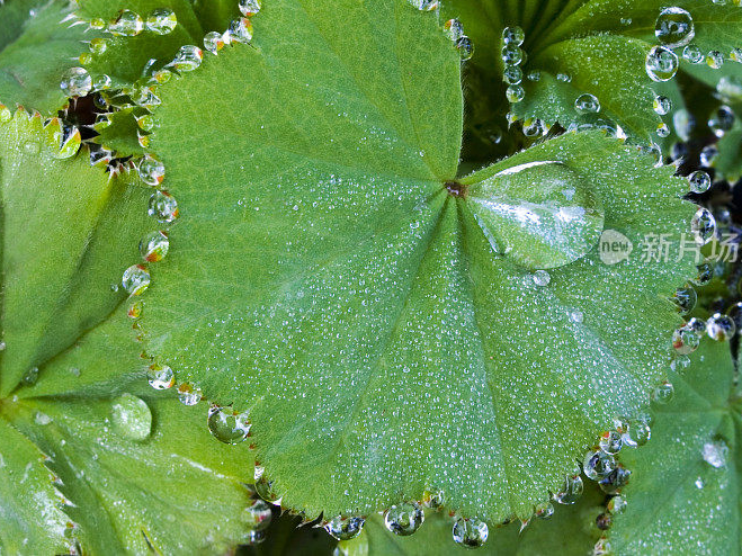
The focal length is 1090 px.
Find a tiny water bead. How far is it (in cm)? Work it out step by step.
Position in the image: (537, 214)
Edge pixels: (466, 197), (601, 229)
Size in the image = √((601 - 466)² + (229 - 197)²) = 139 px
Physical size ≈ 1.3 cm
Depth = focal length · physical size / size in the image = 1090 · 1.3 / 139 = 10.2 cm
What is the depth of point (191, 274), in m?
0.095
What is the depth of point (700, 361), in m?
0.115
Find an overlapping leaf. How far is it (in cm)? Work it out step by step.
Position in the image: (398, 265)
Edge pixels: (195, 71), (587, 445)
Size in the image = √((587 - 195)² + (445 - 71)²) = 542 px
Physical size ≈ 4.9 cm
Depth = focal length · physical size / size in the image = 1090 · 4.9 / 542 = 9.9 cm
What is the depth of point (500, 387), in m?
0.099
